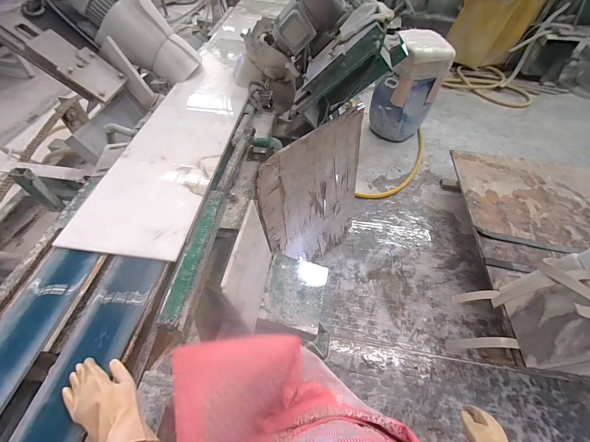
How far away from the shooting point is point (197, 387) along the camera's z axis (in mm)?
431

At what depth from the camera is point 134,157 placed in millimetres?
856

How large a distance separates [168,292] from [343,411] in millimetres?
416

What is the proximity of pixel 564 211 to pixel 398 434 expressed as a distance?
5.430 feet

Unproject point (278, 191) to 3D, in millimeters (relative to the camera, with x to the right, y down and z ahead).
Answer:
(-60, -108, 995)

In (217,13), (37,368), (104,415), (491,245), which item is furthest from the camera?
(217,13)

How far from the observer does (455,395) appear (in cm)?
115.8

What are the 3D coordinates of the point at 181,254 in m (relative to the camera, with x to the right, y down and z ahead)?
(-0.268, 0.081, 0.658)

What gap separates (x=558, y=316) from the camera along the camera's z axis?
94.5 centimetres

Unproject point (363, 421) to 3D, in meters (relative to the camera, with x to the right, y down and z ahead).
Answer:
(0.115, 0.337, 0.464)

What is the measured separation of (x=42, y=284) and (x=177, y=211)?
32.1 centimetres

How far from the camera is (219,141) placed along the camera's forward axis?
0.894m

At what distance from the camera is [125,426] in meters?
0.421

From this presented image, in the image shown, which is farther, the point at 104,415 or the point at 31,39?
the point at 31,39

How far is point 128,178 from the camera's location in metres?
0.791

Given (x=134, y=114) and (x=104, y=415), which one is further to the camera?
(x=134, y=114)

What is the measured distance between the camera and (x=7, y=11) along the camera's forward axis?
925 millimetres

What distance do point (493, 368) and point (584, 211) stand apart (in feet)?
3.219

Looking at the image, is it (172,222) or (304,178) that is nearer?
(172,222)

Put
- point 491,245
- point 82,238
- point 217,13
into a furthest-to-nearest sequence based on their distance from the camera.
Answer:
point 217,13, point 491,245, point 82,238

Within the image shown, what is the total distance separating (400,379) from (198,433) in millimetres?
1039

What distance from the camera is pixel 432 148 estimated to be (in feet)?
6.768

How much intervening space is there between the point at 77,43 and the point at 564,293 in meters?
1.963
